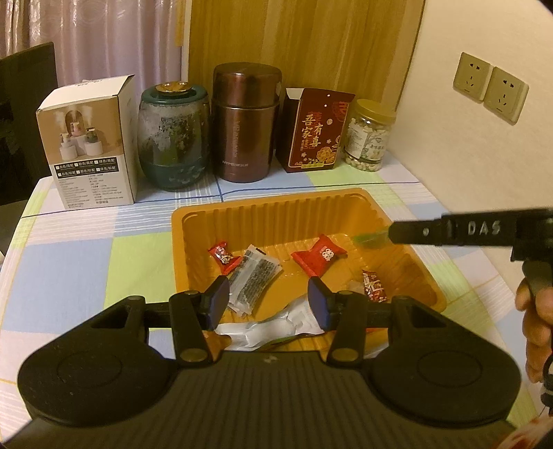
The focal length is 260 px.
How far is the orange tray near (276,210) to the red candy near (319,255)? [millimetres] Just the number. 78
Is the white wrapper near (272,326) at less than 100 millimetres from the camera? no
Need depth of the white box near (90,145) from the camera. [millimetres] Just the number. 281
Check if the spot at pixel (355,220) is closer to camera than the spot at pixel (71,107). no
Which sits further from the lens, the red box near (316,133) or the orange tray near (276,210)? red box
Q: distance between the red box near (316,133) and the white wrapper near (272,326)? [millimetres] Just the number. 337
